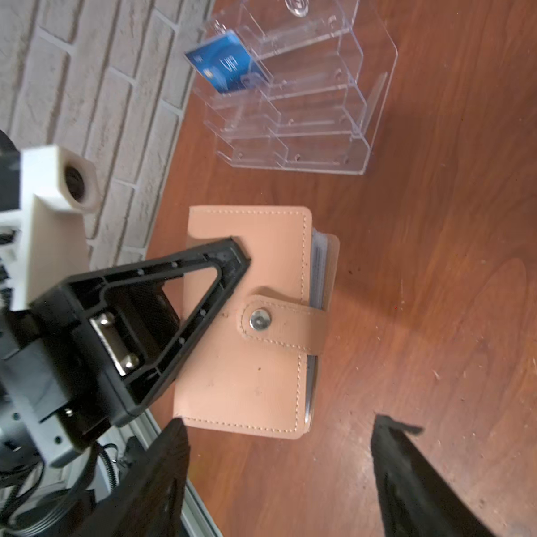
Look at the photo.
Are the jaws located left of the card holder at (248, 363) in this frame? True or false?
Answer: False
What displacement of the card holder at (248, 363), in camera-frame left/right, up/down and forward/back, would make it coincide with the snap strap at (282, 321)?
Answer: Right: 17 millimeters, up: 21 millimeters, back: 4 millimeters
